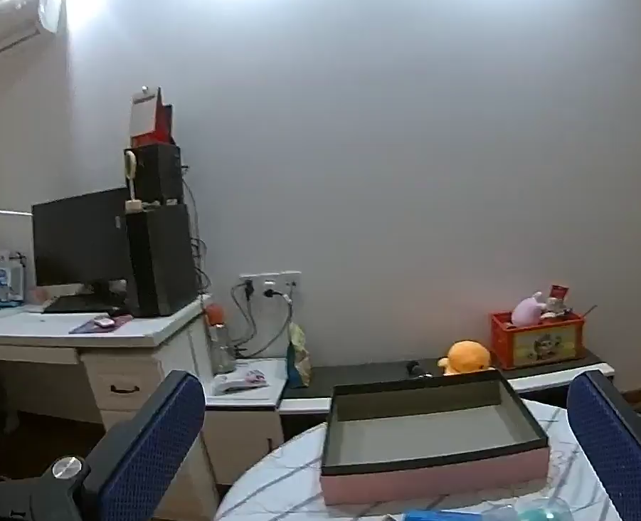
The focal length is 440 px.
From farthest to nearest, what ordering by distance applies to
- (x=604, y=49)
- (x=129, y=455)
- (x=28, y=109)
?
(x=28, y=109) > (x=604, y=49) > (x=129, y=455)

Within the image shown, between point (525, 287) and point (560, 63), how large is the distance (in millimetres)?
942

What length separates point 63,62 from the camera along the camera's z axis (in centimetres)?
170.3

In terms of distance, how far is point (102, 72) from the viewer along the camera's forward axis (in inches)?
66.23

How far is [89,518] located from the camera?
0.065 meters

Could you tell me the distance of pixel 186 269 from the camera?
160.0 cm

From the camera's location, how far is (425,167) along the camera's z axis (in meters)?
1.584

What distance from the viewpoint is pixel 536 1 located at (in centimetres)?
143.3

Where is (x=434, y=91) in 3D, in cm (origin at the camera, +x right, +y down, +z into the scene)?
(42.1, -64.5, 154.1)

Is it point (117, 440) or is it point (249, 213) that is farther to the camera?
point (249, 213)

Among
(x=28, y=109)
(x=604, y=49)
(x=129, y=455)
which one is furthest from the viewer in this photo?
(x=28, y=109)

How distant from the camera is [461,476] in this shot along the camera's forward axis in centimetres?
45.4

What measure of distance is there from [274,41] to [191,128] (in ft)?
1.566

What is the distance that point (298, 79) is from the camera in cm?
159.2

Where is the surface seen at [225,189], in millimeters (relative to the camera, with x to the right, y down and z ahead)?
(-378, -273, 1681)

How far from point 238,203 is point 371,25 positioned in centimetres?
87.2

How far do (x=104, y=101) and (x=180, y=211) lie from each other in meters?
0.699

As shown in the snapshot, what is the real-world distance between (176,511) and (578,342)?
5.216ft

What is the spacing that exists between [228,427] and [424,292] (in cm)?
88.2

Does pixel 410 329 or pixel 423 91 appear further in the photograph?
pixel 410 329

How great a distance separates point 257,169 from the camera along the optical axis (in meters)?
1.656

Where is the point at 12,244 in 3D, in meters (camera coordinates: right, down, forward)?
(-1.616, -0.066, 1.868)

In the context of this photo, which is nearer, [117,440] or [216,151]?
[117,440]
